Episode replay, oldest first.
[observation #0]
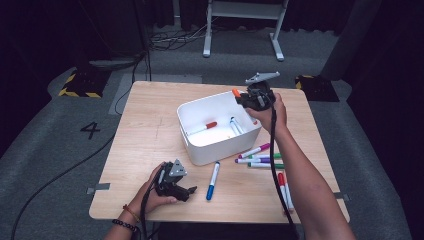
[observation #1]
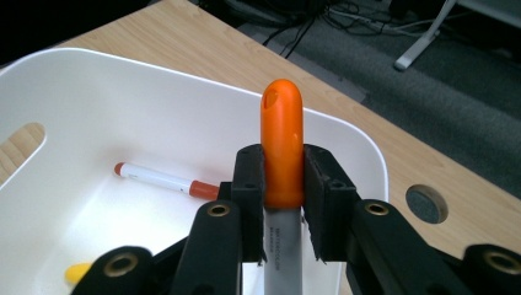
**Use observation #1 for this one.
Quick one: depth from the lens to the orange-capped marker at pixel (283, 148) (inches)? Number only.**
3.9

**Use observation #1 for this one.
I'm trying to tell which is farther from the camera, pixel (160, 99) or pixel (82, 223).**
pixel (82, 223)

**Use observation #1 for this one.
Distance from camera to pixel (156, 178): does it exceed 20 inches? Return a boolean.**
False

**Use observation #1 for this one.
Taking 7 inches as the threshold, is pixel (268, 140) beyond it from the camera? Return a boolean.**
False

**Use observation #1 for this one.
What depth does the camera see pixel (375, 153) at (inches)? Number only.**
6.6

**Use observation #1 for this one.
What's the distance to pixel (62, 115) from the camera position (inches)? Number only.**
8.6

